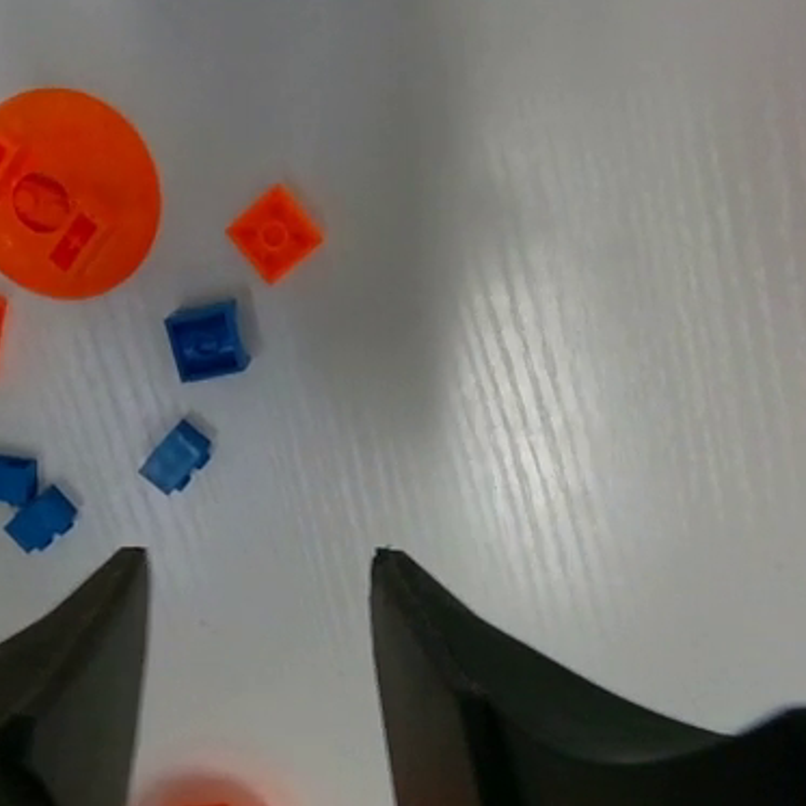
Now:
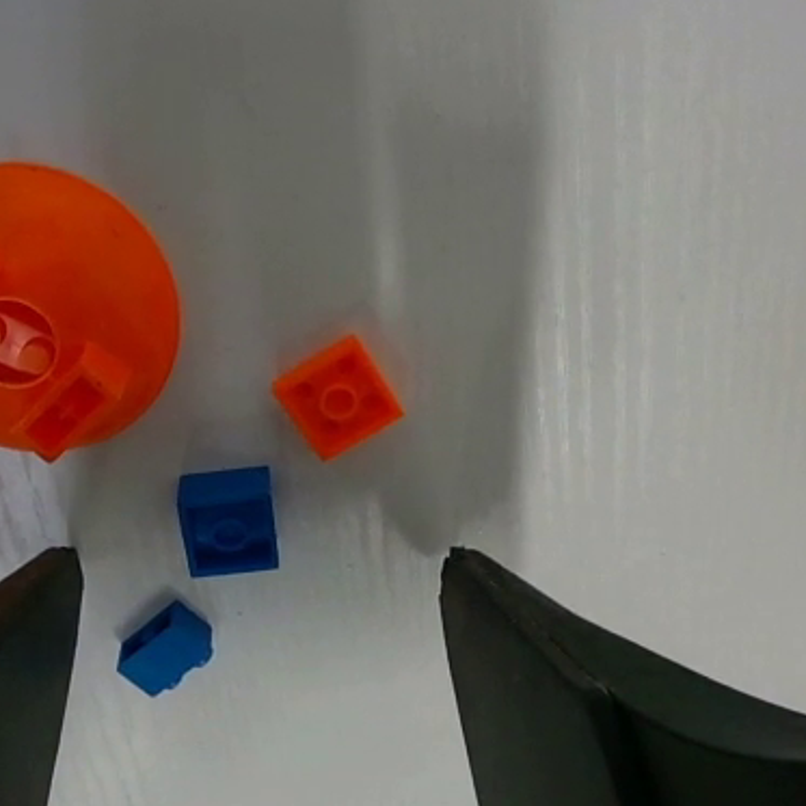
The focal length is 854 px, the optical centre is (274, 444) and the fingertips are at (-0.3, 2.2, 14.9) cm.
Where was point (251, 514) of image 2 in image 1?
[220, 329]
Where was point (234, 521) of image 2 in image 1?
[208, 336]
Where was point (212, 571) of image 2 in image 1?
[197, 377]
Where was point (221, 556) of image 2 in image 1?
[202, 364]
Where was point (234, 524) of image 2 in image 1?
[208, 337]
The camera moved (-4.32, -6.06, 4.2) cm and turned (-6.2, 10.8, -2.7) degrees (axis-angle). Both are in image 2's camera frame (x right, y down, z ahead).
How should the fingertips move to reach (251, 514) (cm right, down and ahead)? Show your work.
Same point in image 1: (220, 329)
Lens distortion: small
Without the rotation = (220, 329) rotated by (6.2, -10.8, 2.7) degrees = (59, 221)
Disparity in y = 221 - 514 = -293 px
Pixels from centre = 221 - 444 = -223 px
Depth = (focal length × move down - pixels from centre × move ahead) / disparity = (854 × (-6.06) - (-223) × 4.2) / (-293) = (-5175.24 - (-936.6)) / (-293) = -4238.64 / (-293) = 14.5 cm
Right of the camera = (x - centre x) × depth / focal length = (251 - 274) × 14.5 / 854 = -0.4 cm
Down from the camera = (y - centre y) × depth / focal length = (514 - 444) × 14.5 / 854 = 1.2 cm
From the fingertips = (right, down, depth) - fingertips = (-0.4, 1.2, 14.5) - (-0.3, 2.2, 14.9) = (-0.1, -1.0, -0.4) cm
Between the fingers? yes
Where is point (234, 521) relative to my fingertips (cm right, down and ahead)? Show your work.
Same point in image 1: (208, 336)
Lens distortion: small
Without the rotation = (208, 336) rotated by (6.2, -10.8, 2.7) degrees = (46, 228)
Disparity in y = 228 - 521 = -293 px
Pixels from centre = 228 - 444 = -216 px
Depth = (focal length × move down - pixels from centre × move ahead) / disparity = (854 × (-6.06) - (-216) × 4.2) / (-293) = (-5175.24 - (-907.2)) / (-293) = -4268.04 / (-293) = 14.6 cm
Right of the camera = (x - centre x) × depth / focal length = (234 - 274) × 14.6 / 854 = -0.7 cm
Down from the camera = (y - centre y) × depth / focal length = (521 - 444) × 14.6 / 854 = 1.3 cm
From the fingertips = (right, down, depth) - fingertips = (-0.7, 1.3, 14.6) - (-0.3, 2.2, 14.9) = (-0.4, -0.9, -0.3) cm
Between the fingers? yes
